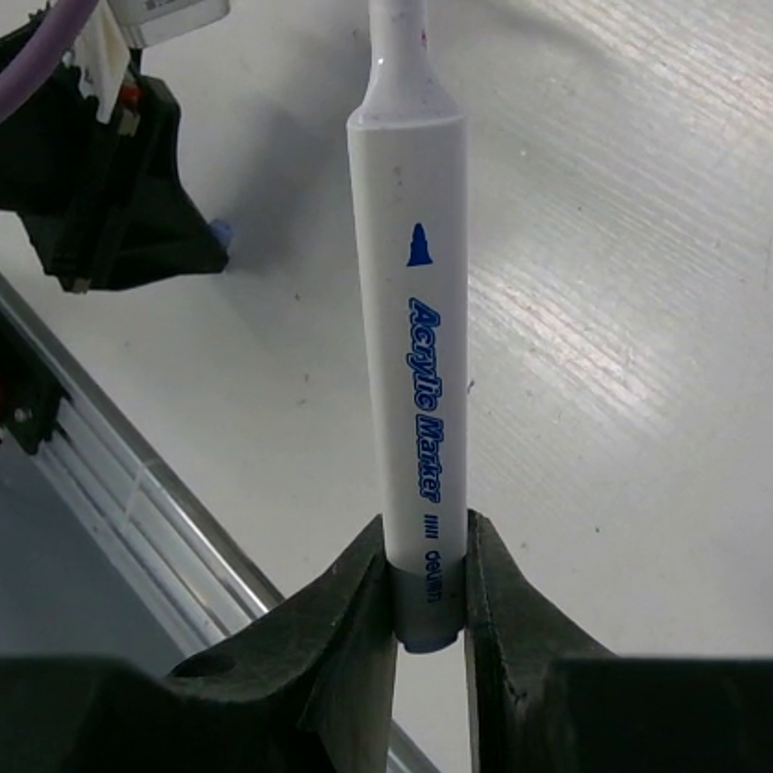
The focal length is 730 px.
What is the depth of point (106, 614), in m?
0.54
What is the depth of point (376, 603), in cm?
10.5
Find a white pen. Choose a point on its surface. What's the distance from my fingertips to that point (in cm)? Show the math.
Where the fingertips would meet: pixel (432, 530), depth ≈ 14.9 cm
White pen: pixel (409, 152), depth ≈ 7.6 cm
Forward = object depth - fingertip depth = 7.6 - 14.9 = -7.3 cm
Right of the fingertips ≈ 0.0 cm
Down from the fingertips ≈ -4.8 cm
Straight-line distance = sqrt(forward^2 + right^2 + down^2) = sqrt((-7.3)^2 + 0.0^2 + (-4.8)^2) = 8.7 cm
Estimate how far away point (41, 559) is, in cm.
58.4
